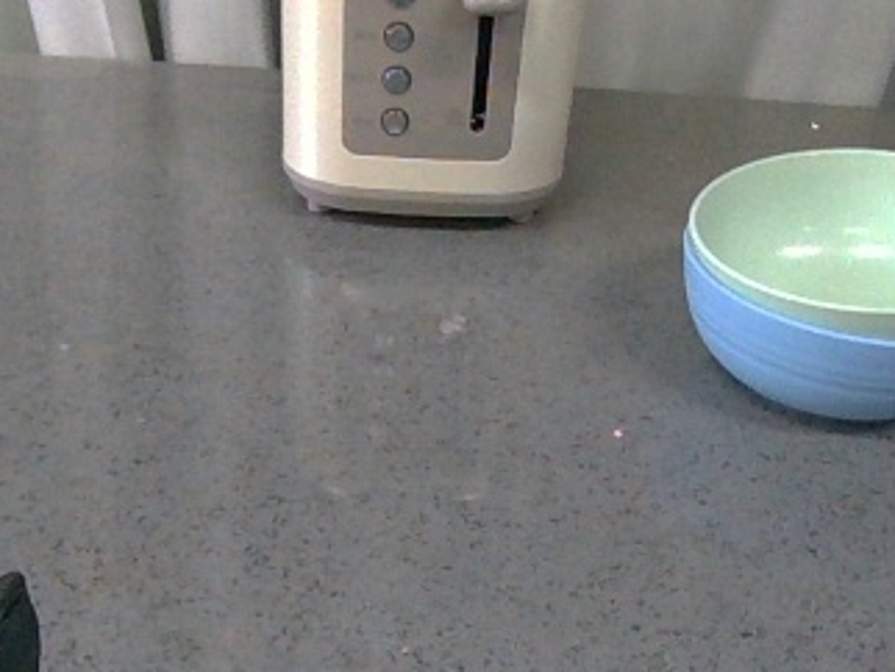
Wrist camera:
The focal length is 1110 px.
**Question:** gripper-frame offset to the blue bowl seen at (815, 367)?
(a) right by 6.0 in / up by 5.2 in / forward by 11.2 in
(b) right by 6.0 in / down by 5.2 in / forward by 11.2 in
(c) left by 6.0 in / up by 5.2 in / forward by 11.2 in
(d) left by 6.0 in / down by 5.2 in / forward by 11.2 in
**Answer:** b

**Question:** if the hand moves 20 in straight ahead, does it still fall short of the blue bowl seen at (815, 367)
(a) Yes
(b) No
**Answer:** b

